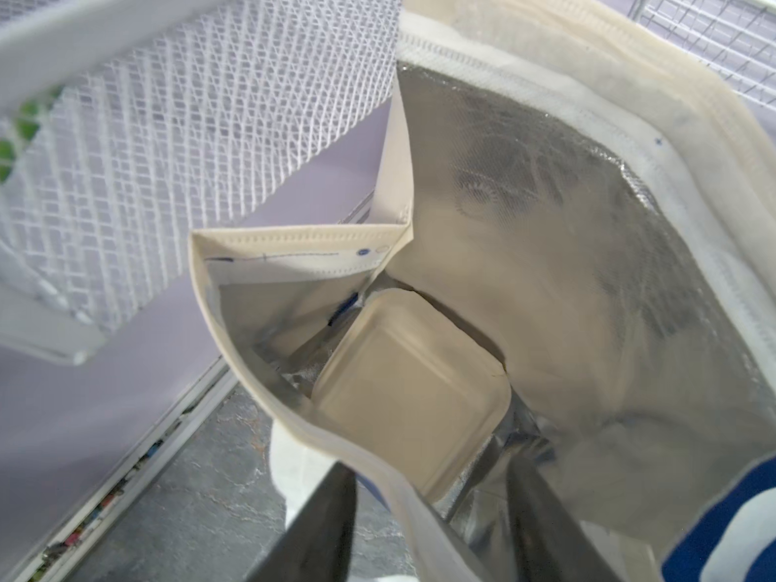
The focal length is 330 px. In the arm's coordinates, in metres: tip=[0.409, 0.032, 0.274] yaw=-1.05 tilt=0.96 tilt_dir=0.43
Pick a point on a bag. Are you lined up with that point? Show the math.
Bag: at (603, 125)
Spot straight below the gripper: (391, 479)
Error right in the image ~ 0.060 m
Error up in the image ~ 0.102 m
Image right, in the arm's axes = (cos(yaw), sin(yaw)) = (cos(-1.05), sin(-1.05)) = (0.498, -0.867)
Image up, in the arm's axes = (-sin(yaw), cos(yaw)) = (0.867, 0.498)
Move = error right * image right + error up * image up = 0.060 * (0.498, -0.867) + 0.102 * (0.867, 0.498) = (0.118, -0.001) m
Goal = tip + move = (0.409, 0.032) + (0.118, -0.001) = (0.527, 0.031) m
Distance to move = sqrt(0.118**2 + (-0.001)**2) = 0.118 m
Lined up (within 0.02 m)? 0.118 >= 0.02, so no
